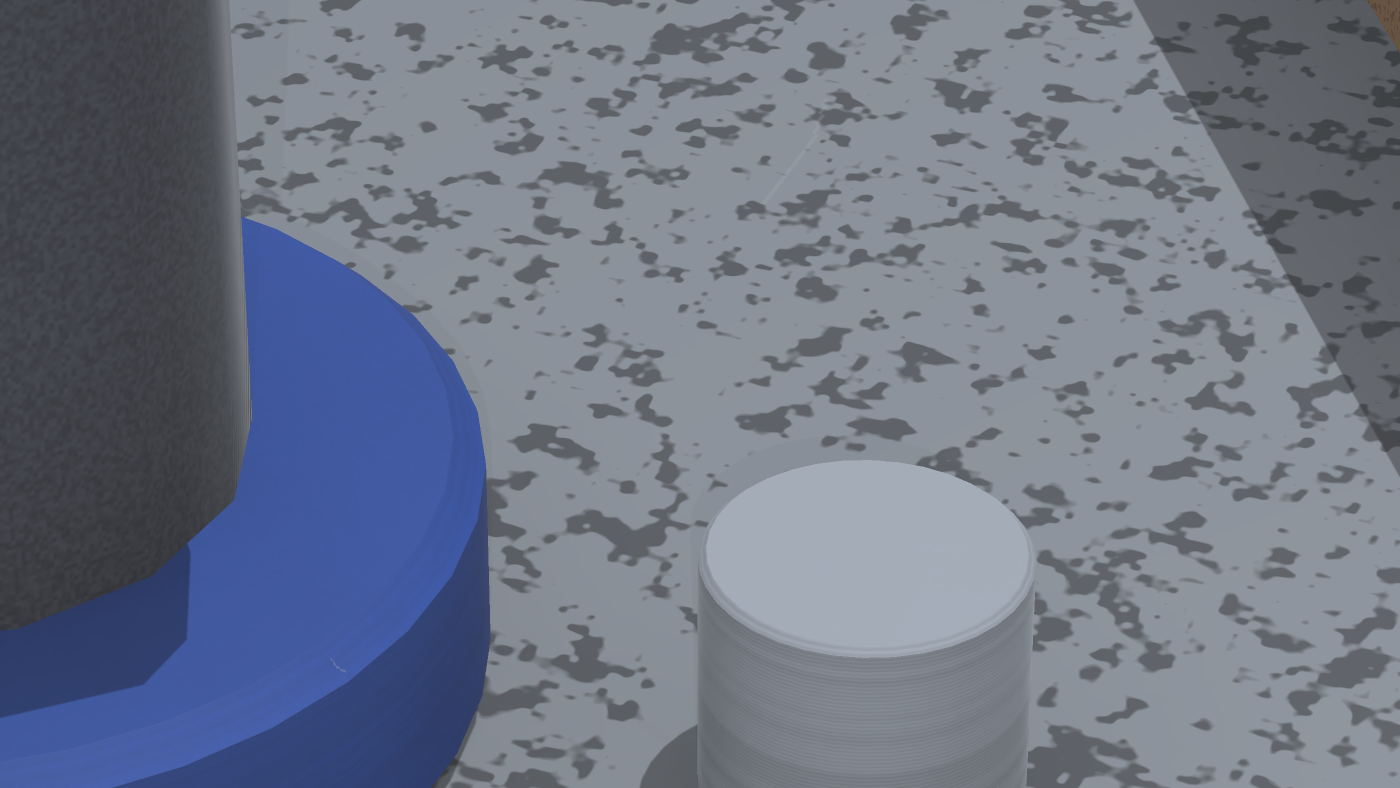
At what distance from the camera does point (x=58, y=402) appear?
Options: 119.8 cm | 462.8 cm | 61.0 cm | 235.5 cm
61.0 cm
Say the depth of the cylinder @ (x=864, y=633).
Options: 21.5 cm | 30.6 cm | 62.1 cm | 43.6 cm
62.1 cm
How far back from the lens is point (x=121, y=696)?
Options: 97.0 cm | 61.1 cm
61.1 cm
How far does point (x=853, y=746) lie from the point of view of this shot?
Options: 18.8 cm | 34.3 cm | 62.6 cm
62.6 cm
